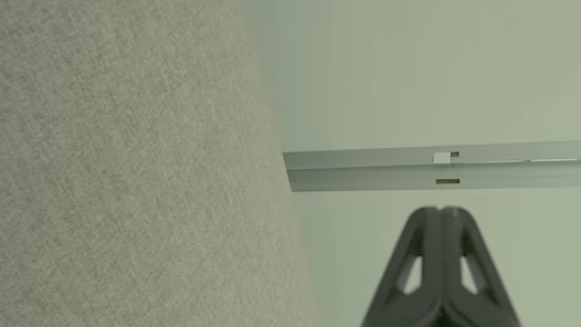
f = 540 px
The camera is separated from the surface at (43, 60) by 20.5 cm.
The surface at (559, 310) sits 79.6 cm from the camera.
Of the two, the surface at (27, 317) and the surface at (552, 301), the farther is the surface at (552, 301).
From the surface at (209, 77) to the surface at (521, 179) it is 53.6 cm.
Comparing how far the surface at (209, 77) and the surface at (287, 111) are from the camera, the nearer is the surface at (209, 77).
Along the camera's viewing axis, the surface at (521, 179) is 70.9 cm out.
Taking depth into account, the surface at (287, 111) and the surface at (43, 60) are 56.6 cm apart.
